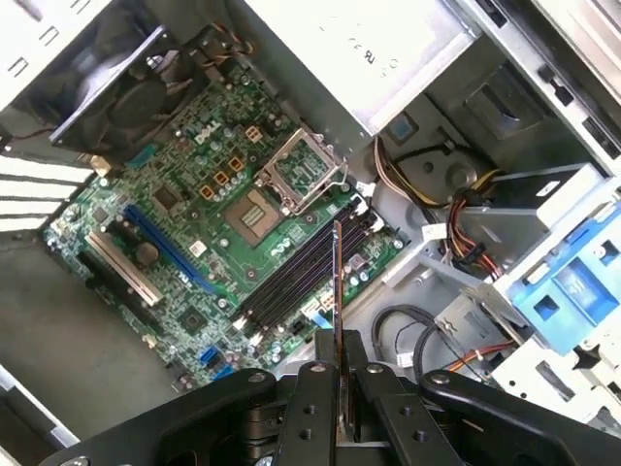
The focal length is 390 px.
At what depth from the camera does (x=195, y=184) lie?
13.80 inches

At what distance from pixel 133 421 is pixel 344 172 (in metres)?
0.290

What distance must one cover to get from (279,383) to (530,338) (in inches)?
6.59

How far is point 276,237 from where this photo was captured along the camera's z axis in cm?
35.5

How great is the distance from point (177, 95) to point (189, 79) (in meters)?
0.016

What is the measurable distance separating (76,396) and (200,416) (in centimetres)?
22.9

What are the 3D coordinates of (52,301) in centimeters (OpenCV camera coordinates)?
(-21.3, 5.3, 31.3)

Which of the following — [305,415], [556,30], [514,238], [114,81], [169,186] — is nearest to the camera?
[305,415]

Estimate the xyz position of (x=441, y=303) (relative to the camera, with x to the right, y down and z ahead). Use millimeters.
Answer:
(127, 64, 371)

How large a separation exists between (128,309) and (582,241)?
1.174ft

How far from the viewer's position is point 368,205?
13.63 inches

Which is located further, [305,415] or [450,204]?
[450,204]

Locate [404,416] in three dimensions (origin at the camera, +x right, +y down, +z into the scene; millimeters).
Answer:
(21, 41, 87)

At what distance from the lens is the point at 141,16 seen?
20.8 cm

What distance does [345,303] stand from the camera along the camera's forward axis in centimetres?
36.3

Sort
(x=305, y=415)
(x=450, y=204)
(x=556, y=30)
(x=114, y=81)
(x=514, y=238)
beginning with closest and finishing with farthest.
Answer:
1. (x=305, y=415)
2. (x=556, y=30)
3. (x=114, y=81)
4. (x=514, y=238)
5. (x=450, y=204)

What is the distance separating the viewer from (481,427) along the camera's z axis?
0.307 feet

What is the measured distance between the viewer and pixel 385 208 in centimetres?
36.2

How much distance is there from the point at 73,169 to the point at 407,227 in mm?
296

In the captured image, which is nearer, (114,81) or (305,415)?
(305,415)

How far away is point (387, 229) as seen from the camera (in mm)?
352

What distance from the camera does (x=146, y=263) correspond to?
1.153 ft

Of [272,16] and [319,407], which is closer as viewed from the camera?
[319,407]
